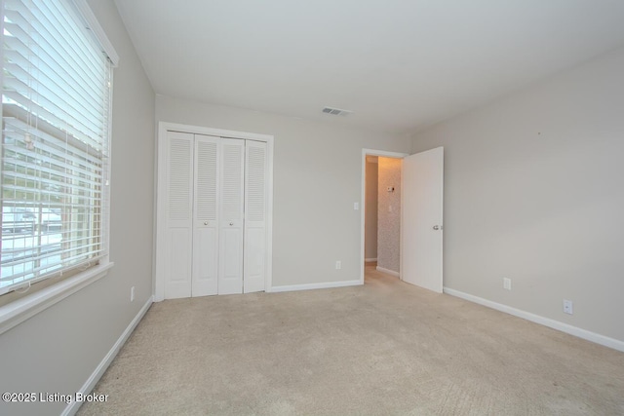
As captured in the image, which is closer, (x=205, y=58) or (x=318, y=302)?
(x=205, y=58)

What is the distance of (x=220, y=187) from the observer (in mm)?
3473

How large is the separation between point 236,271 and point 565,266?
3.58m

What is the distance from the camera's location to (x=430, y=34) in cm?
205

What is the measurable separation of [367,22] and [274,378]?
2.57 meters

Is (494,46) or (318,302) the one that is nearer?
(494,46)

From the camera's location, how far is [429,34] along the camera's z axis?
2047 mm

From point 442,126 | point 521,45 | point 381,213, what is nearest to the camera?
point 521,45

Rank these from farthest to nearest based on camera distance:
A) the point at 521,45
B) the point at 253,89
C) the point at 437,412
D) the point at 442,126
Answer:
1. the point at 442,126
2. the point at 253,89
3. the point at 521,45
4. the point at 437,412

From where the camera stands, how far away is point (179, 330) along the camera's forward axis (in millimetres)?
2412

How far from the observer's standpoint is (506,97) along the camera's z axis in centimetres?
304

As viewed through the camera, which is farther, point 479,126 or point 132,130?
point 479,126

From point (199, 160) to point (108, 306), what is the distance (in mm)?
2019

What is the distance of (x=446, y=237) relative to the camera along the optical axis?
3768 mm

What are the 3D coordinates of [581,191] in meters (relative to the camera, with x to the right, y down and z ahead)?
(2.45, -0.15, 2.42)

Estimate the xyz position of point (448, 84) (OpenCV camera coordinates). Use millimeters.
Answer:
(1431, -1303, 2793)

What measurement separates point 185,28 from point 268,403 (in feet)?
8.72

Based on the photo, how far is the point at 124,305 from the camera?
216 centimetres

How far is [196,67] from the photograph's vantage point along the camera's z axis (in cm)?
259

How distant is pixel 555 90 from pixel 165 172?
4.29 m

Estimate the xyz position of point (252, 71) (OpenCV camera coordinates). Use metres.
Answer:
(-0.59, -1.35, 2.63)

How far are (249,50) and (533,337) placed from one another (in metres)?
3.58

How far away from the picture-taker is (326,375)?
5.82 feet
